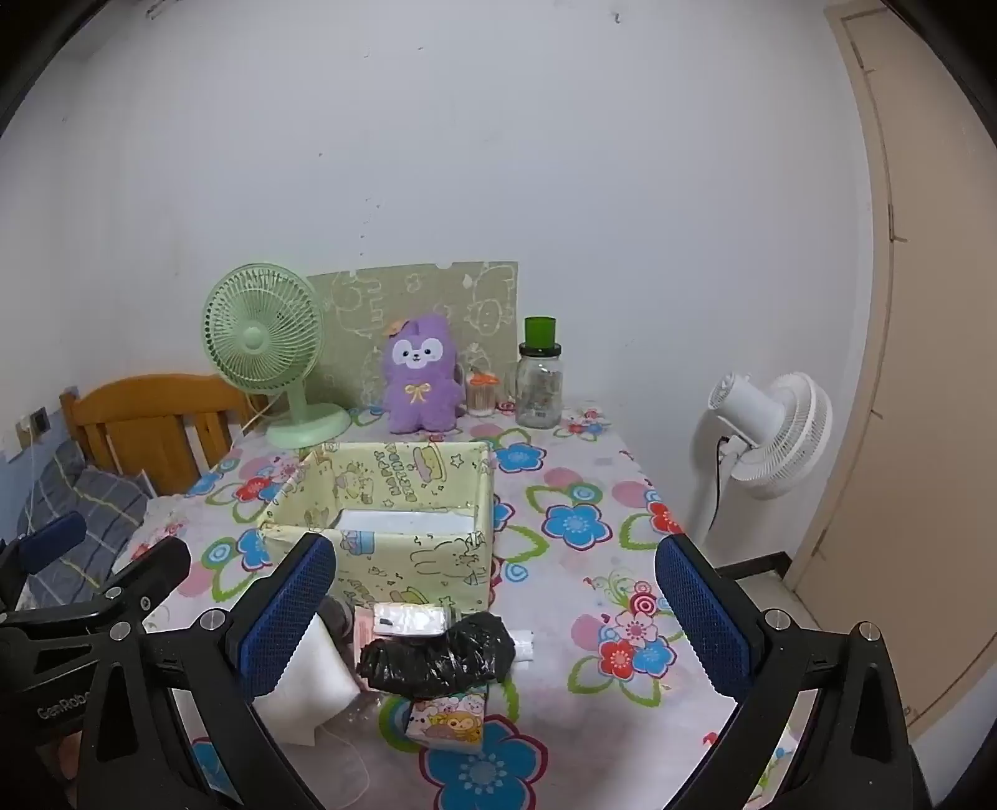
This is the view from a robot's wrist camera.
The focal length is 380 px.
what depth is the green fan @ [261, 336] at 0.483 meters.
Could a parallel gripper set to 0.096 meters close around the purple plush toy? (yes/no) No.
